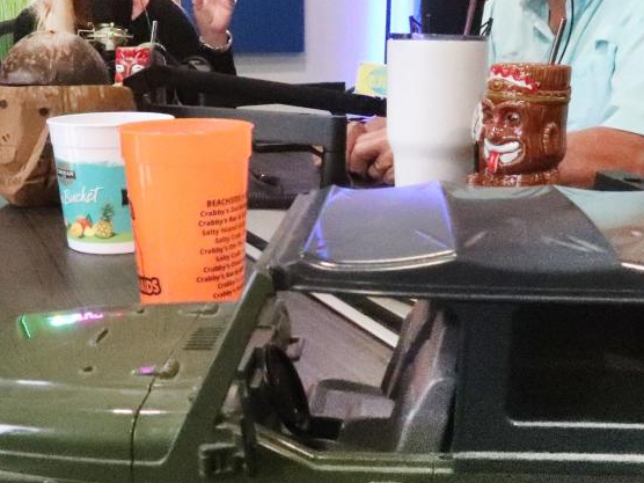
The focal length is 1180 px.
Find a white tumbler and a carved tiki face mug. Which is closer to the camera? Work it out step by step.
White tumbler: pixel (433, 104), depth ≈ 116.6 cm
Carved tiki face mug: pixel (521, 124), depth ≈ 104.8 cm
Comparison: 104.8 < 116.6
Closer: carved tiki face mug
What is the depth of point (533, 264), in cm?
64.9
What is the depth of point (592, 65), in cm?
154.2
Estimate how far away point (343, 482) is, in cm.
66.6
